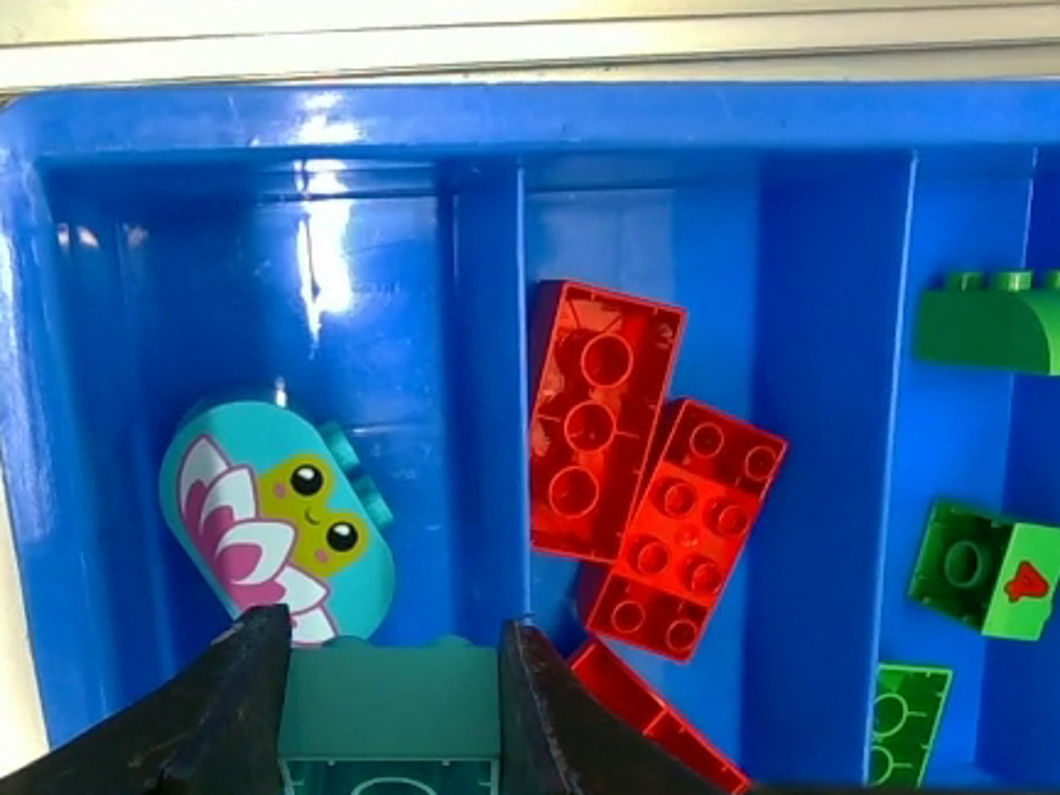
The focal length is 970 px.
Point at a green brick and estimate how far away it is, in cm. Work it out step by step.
Pixel: (990, 570)
Opposite edges: (976, 626), (1002, 516)
Apparent span = √((1002 - 976)² + (626 - 516)²) = 113 px
Physical span ≈ 3.0 cm
Depth = focal length × physical span / apparent span = 970 × 3.0 / 113 = 25.8 cm
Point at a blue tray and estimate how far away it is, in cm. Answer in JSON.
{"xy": [330, 251], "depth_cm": 22.9}
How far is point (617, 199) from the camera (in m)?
0.238
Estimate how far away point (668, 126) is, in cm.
15.8
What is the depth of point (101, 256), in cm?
20.1
